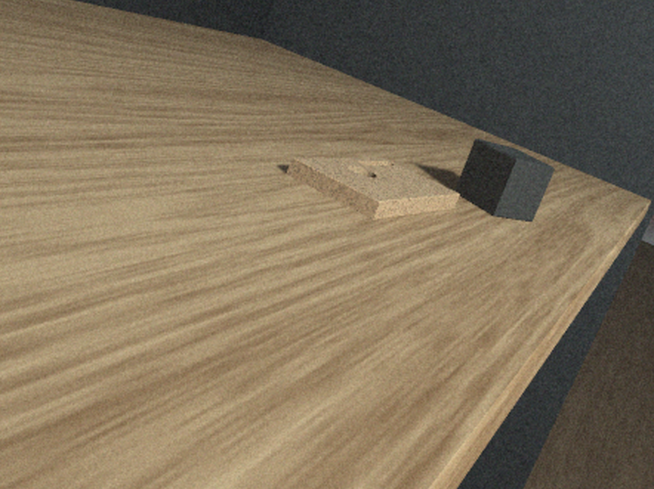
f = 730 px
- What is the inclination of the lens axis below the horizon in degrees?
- approximately 18 degrees
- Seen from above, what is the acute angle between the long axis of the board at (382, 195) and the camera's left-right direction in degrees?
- approximately 55 degrees
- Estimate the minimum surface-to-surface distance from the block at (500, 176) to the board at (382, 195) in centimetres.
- approximately 4 cm
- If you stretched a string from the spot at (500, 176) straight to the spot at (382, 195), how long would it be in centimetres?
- approximately 15 cm
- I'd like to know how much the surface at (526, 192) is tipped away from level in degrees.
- approximately 90 degrees
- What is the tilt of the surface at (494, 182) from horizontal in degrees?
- approximately 90 degrees
